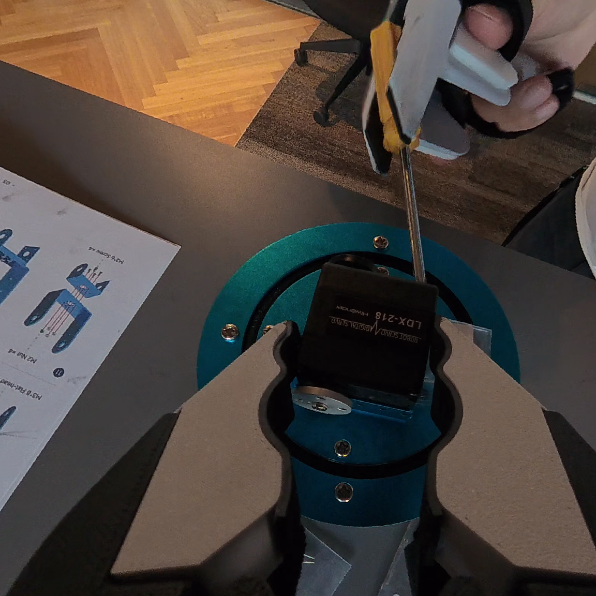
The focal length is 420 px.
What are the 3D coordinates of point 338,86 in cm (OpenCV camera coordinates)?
(20.7, -87.6, 195.1)

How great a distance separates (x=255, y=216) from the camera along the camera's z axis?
0.284 m

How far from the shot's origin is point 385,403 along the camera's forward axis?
128 mm

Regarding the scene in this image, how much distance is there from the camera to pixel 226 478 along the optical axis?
0.250ft

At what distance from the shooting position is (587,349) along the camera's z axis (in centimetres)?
22.2

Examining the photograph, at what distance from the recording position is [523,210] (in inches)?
68.12

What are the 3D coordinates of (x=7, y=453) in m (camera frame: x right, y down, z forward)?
(-0.136, 0.079, 0.218)

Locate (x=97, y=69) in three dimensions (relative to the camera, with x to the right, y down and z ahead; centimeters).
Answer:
(-84.5, -97.2, 223.1)

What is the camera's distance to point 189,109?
2.085m

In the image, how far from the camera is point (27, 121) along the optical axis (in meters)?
0.329

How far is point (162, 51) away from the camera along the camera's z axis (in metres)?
2.282

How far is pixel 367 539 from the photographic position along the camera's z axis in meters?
0.183
